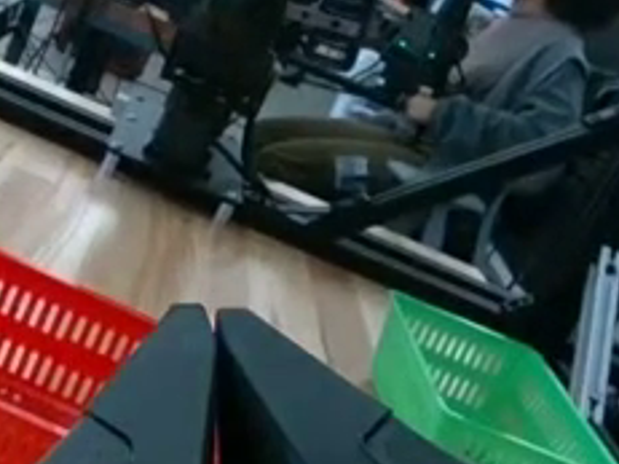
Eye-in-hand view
What depth does the camera see the spot at pixel (x=229, y=285) at, in m? Number only.
Answer: 0.637
I need to know which of the spot at pixel (x=312, y=221) and the spot at pixel (x=333, y=350) is farther from the camera.
Answer: spot at pixel (x=312, y=221)
I'd like the distance from the camera to the spot at pixel (x=186, y=234). (Unit: m) Number only.
Answer: 0.688
In terms of depth, which comes first from the camera: the spot at pixel (x=231, y=336) or the spot at pixel (x=314, y=352)?
Answer: spot at pixel (x=231, y=336)
At what distance from the camera does the spot at pixel (x=572, y=409) appear, in m? Number only.
Answer: 0.569
In three-dimensional space, how far apart are the spot at pixel (x=186, y=234) and the spot at pixel (x=572, y=409), in m? Number only.
Answer: 0.300
